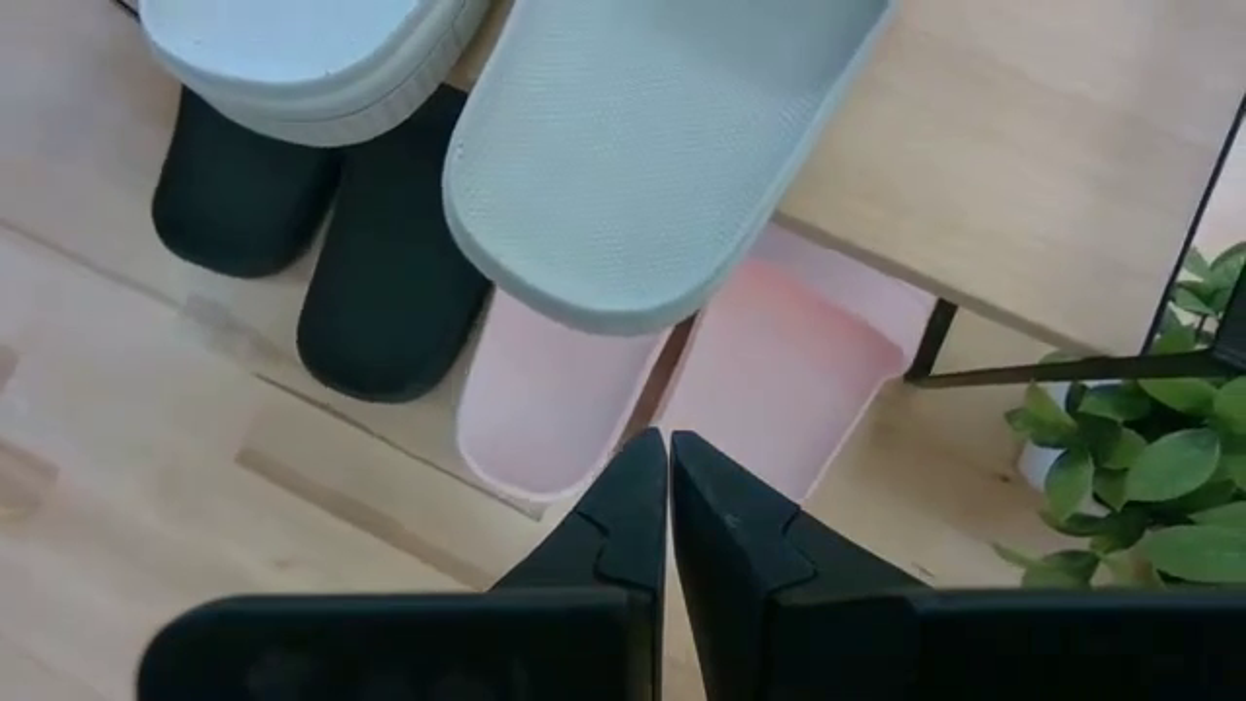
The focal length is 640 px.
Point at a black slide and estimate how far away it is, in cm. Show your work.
Pixel: (244, 191)
Edge pixels: (164, 165), (315, 228)
Size in the image = sqrt((315 - 164)**2 + (228 - 165)**2) = 164 px
Actual size ~ 8.1 cm
Depth = focal length * actual size / size in the image = 640 * 8.1 / 164 = 31.6 cm
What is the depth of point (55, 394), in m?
0.33
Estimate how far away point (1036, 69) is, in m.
0.18
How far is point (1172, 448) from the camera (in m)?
0.19
